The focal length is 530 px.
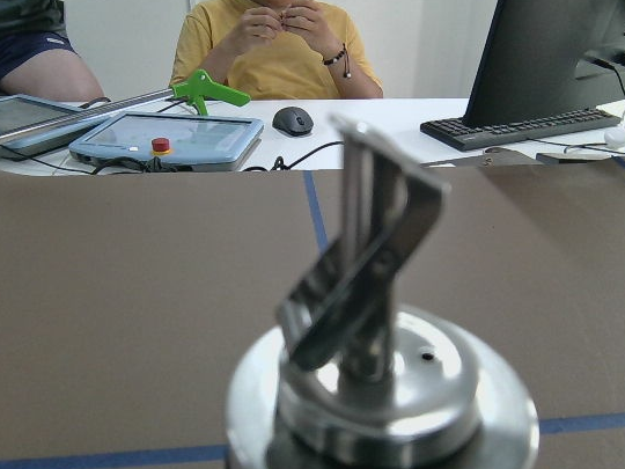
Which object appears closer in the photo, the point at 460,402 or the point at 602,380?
the point at 460,402

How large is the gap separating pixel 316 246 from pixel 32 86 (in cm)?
117.9

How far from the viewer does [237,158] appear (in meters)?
0.90

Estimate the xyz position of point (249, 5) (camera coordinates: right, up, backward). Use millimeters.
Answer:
(-173, 627, -1472)

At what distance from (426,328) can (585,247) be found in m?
0.38

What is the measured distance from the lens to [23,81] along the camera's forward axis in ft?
4.48

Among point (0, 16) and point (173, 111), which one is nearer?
point (173, 111)

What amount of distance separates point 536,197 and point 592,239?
0.309 ft

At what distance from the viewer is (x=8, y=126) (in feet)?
3.27

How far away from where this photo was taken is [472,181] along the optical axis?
0.64 m

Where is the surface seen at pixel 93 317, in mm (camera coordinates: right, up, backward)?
(-162, -62, -394)

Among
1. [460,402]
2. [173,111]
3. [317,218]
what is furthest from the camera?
[173,111]

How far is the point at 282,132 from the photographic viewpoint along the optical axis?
1.08 meters

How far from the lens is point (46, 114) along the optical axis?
1.07 meters

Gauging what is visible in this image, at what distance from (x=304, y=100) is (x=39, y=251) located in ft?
3.35

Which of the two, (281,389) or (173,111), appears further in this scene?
(173,111)

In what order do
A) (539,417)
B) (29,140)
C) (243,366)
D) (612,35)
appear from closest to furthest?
(243,366) → (539,417) → (612,35) → (29,140)

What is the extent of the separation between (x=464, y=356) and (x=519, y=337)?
0.23m

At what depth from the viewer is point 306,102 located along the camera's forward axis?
1.29 m

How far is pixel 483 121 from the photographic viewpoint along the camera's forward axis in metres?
0.70

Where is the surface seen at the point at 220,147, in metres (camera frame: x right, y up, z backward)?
(-0.159, 0.150, -0.929)

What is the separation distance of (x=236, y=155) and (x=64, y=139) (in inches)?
12.99

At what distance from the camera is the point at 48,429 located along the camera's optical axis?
304mm
